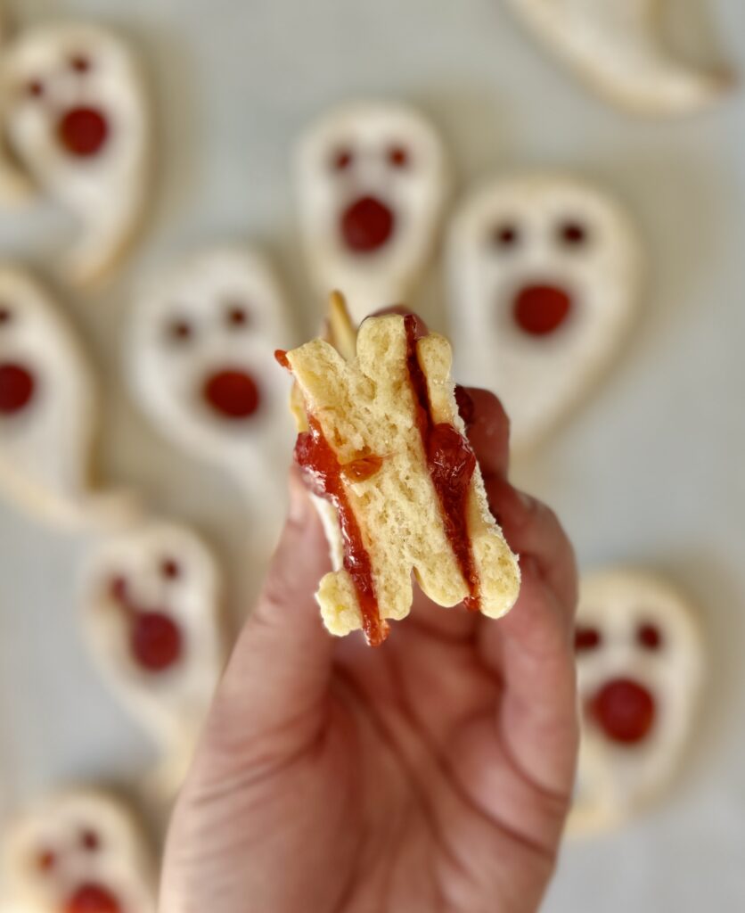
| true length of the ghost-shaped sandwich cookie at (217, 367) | 8.5cm |
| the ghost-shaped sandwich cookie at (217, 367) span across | 4.9cm |
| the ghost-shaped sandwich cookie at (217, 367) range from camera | 38.4cm |
